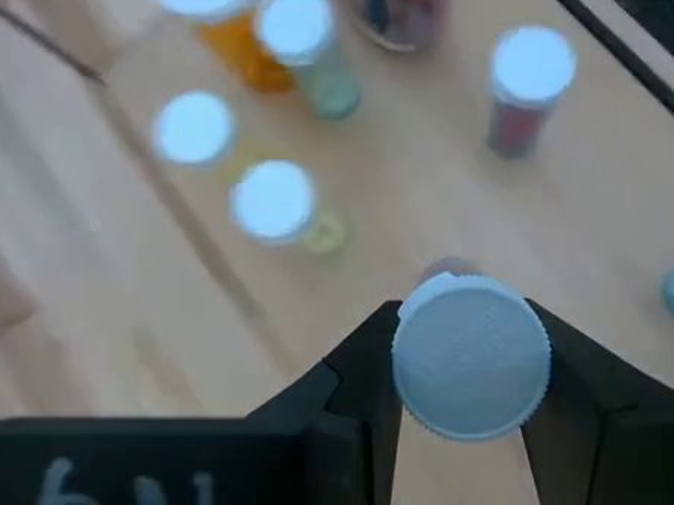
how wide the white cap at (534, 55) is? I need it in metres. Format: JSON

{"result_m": 0.026}

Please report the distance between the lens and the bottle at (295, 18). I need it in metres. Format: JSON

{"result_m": 0.165}

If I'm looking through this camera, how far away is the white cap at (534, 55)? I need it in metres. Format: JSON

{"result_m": 0.155}

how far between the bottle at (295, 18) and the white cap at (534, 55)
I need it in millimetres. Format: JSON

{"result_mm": 82}

